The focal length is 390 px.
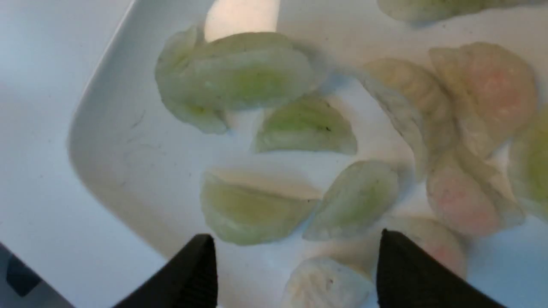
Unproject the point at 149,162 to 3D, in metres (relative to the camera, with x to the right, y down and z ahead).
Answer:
(-0.068, 0.001, 0.198)

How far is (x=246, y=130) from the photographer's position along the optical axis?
0.183 m

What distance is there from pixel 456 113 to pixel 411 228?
53 millimetres

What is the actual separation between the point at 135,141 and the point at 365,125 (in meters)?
0.113

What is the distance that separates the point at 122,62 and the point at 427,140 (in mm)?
138

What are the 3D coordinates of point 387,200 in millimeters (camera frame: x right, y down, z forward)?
(47, 17, 172)

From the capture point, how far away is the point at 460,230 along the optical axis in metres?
0.168

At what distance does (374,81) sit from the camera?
0.157m

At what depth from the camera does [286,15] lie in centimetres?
16.3

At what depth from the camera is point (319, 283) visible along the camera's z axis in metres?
0.174

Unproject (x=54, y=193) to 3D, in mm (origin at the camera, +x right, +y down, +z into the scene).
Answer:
(-134, 19, 229)

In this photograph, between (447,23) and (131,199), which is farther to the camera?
(131,199)

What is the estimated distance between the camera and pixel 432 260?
0.094 metres

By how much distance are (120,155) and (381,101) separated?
0.428 ft

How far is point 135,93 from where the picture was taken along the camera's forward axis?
18.5 centimetres

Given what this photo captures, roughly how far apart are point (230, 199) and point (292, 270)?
0.051 meters

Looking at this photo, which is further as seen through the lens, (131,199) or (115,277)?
(115,277)

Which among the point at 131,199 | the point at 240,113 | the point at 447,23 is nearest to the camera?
the point at 447,23

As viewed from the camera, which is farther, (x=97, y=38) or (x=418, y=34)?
(x=97, y=38)

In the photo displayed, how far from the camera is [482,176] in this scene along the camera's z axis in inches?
6.35

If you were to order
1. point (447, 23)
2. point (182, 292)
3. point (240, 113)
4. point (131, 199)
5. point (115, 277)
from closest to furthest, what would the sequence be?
point (182, 292) < point (447, 23) < point (240, 113) < point (131, 199) < point (115, 277)

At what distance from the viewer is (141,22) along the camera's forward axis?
0.562 feet

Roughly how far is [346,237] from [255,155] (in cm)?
5.9
